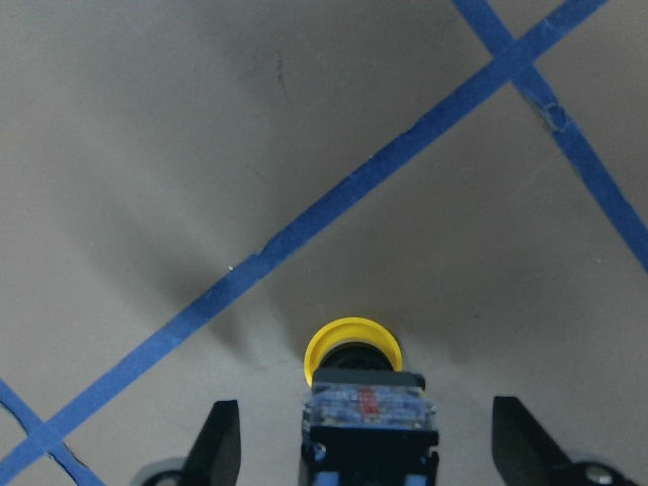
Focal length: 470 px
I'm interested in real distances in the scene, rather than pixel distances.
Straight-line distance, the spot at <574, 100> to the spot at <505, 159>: 1.3 inches.
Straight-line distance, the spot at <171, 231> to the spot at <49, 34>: 3.3 inches.
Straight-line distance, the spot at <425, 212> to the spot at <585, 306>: 3.0 inches.
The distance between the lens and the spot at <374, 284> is 7.4 inches.
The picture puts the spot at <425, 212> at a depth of 7.2 inches.
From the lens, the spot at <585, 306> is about 7.5 inches away.
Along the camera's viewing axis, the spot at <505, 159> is 7.1 inches out.
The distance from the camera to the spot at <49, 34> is 6.7 inches.
